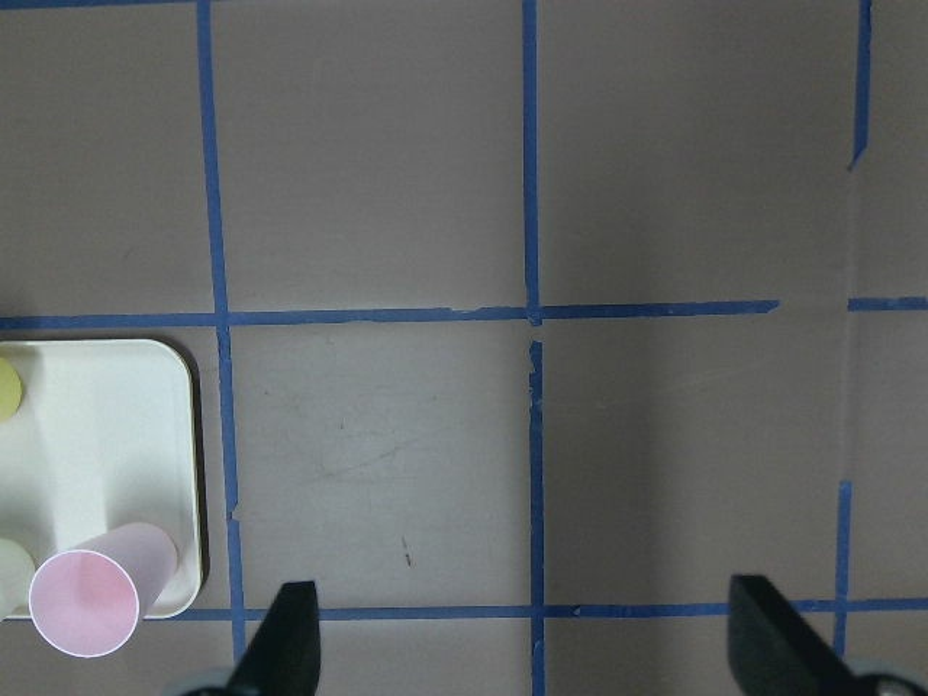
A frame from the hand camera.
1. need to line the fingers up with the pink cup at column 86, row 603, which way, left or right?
Looks like left.
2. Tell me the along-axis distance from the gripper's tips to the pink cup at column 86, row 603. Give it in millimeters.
I'd say 290 mm.
